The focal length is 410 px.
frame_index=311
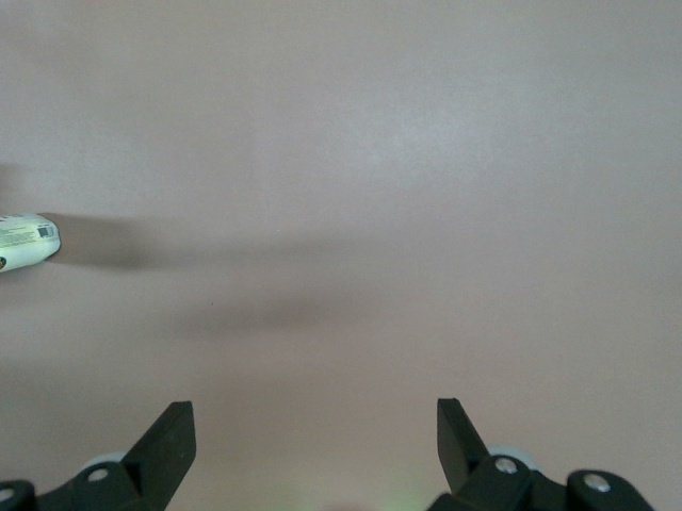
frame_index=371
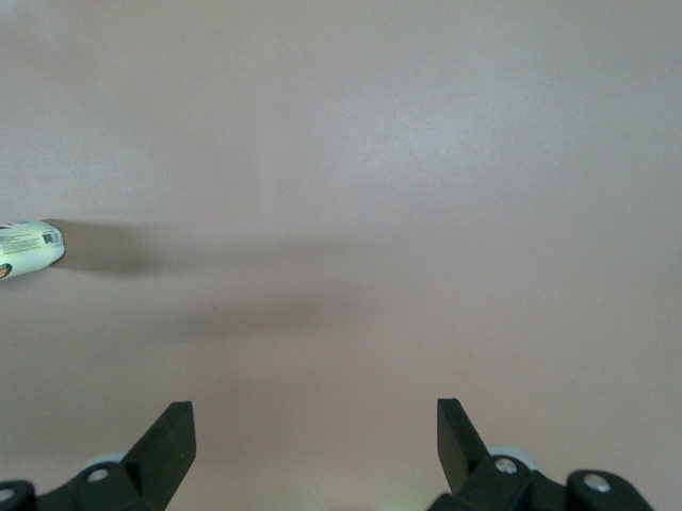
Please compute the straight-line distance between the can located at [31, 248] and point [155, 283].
Between the can located at [31, 248] and point [155, 283], the distance is 162 mm.
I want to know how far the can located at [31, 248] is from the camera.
From the lens, the can located at [31, 248] is about 543 mm away.
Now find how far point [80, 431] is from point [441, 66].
Point [441, 66] and point [80, 431] are 805 mm apart.
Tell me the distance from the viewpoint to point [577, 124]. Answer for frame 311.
From the lens, point [577, 124] is about 569 mm away.
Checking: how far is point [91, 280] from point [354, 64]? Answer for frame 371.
In the real scene, point [91, 280] and point [354, 64] are separated by 510 mm, point to point.
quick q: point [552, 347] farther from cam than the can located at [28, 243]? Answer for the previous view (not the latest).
yes
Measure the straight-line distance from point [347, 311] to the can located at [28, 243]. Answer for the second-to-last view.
The Euclidean distance from point [347, 311] to the can located at [28, 243] measures 442 mm.
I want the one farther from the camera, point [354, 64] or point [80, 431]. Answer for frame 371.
Of point [354, 64] and point [80, 431], the more remote from the camera is point [80, 431].
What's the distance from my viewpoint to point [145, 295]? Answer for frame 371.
The camera sees point [145, 295] at a depth of 634 mm.
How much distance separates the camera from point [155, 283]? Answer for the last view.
Looking through the camera, point [155, 283] is about 630 mm away.
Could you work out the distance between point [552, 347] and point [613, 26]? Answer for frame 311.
The estimated distance from point [613, 26] to point [552, 347] is 457 mm.
